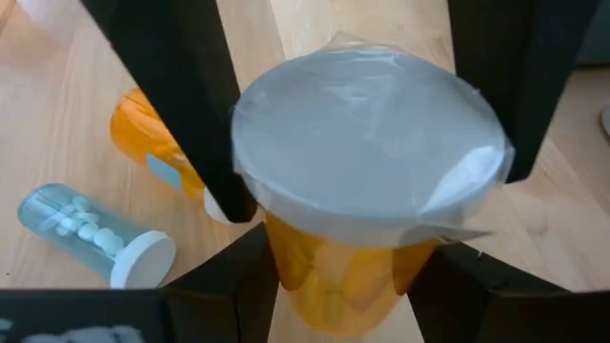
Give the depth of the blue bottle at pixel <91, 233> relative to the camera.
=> 4.9 in or so.
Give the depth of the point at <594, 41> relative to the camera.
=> 7.4 in or so.
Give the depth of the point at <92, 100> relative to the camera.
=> 7.2 in or so.
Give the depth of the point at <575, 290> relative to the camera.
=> 5.4 in or so.
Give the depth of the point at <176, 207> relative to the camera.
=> 5.9 in or so.
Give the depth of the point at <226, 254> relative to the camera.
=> 2.9 in or so.
